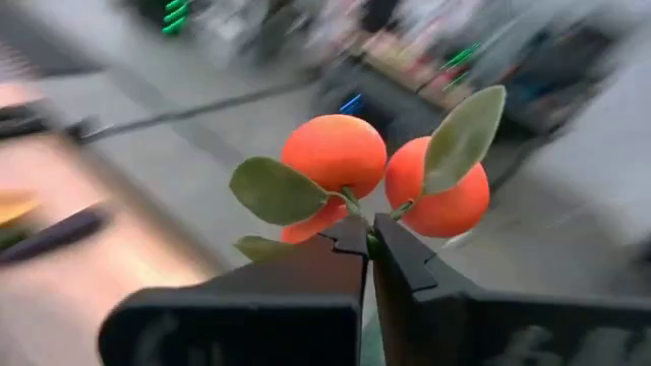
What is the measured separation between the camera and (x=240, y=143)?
2323 millimetres

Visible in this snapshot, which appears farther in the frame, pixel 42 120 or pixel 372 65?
pixel 372 65

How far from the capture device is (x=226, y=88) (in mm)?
2818

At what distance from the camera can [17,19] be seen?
2.354 m

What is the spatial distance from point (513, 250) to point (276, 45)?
2.956 metres

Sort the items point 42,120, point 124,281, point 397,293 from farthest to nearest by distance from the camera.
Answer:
point 42,120, point 124,281, point 397,293

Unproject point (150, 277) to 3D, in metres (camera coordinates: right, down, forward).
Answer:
(-0.288, 0.158, 0.539)

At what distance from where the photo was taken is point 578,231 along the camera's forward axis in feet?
10.556

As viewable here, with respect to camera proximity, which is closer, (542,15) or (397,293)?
(397,293)

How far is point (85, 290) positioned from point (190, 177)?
149.8 centimetres

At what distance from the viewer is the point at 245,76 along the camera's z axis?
3163 mm

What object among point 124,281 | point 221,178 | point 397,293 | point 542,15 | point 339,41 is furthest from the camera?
point 339,41

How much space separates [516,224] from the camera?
293.3 cm

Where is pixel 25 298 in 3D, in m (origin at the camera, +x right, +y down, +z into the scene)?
(-0.406, 0.160, 0.445)

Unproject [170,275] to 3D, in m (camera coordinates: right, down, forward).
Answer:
(-0.263, 0.159, 0.555)

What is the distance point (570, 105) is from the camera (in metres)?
2.631

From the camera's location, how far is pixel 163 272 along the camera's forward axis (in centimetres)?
55.2

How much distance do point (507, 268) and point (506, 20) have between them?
1.900m

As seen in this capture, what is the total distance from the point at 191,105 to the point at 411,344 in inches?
103.60

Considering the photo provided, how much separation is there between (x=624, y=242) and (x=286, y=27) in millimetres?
4091

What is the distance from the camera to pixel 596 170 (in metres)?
3.280

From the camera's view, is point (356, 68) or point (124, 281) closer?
point (124, 281)

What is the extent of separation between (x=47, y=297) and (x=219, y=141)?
188.9cm
